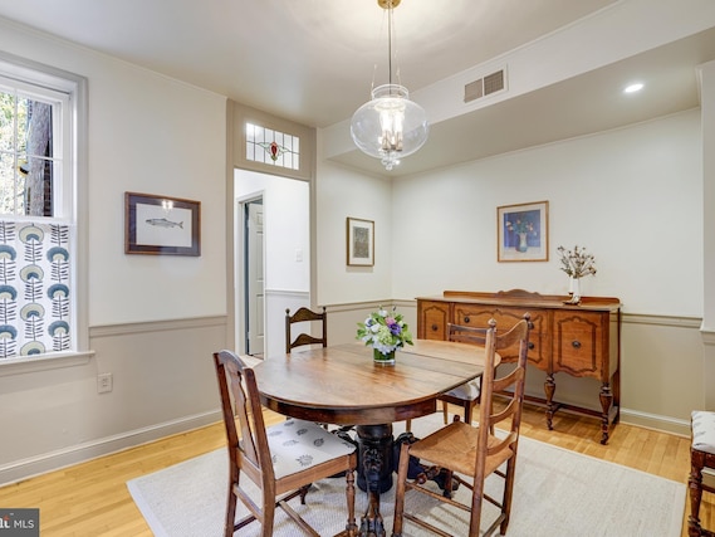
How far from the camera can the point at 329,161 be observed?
4.12 m

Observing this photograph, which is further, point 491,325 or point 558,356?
point 558,356

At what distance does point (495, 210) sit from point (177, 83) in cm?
316

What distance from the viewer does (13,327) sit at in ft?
7.75

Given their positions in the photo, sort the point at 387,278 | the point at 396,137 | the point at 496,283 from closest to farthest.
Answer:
1. the point at 396,137
2. the point at 496,283
3. the point at 387,278

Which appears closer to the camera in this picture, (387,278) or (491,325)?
(491,325)

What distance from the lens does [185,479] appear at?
2312 millimetres

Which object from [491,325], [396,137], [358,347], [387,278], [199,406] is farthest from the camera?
[387,278]

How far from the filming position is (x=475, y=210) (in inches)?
162

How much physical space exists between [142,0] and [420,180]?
323cm

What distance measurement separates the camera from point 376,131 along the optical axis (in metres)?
2.07

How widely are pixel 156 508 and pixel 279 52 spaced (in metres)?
2.89

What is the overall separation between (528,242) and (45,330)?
4.01 metres

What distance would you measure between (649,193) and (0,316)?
4751mm

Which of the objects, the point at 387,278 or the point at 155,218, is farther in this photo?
the point at 387,278

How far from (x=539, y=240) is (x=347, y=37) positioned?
2.52 meters

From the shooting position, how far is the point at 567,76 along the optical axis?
238 centimetres

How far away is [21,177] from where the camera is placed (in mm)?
2433

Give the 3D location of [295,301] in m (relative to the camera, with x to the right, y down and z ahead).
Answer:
(-0.70, 0.37, 4.28)

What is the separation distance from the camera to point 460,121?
3023 mm

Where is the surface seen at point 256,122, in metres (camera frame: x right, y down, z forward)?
(-0.94, -1.37, 3.52)

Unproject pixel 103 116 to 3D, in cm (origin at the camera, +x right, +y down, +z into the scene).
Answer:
(-180, -108, 264)

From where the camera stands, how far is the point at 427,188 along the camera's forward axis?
4531mm
